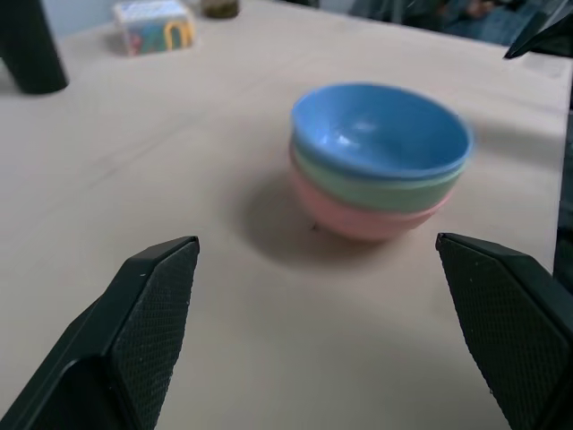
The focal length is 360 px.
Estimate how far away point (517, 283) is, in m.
0.068
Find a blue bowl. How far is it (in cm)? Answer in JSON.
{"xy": [367, 130], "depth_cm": 32.0}
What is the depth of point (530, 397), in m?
0.064
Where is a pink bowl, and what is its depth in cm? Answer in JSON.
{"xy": [353, 223], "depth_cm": 23.9}
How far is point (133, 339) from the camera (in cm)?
6.2
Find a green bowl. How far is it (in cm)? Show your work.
Location: (397, 196)
Edges: (303, 174), (449, 190)
Span in pixels = sqrt((449 - 303)^2 + (190 - 174)^2) = 147 px
Actual span: about 9.8 cm
Depth = focal length * actual span / span in pixels = 360 * 9.8 / 147 = 24.0 cm
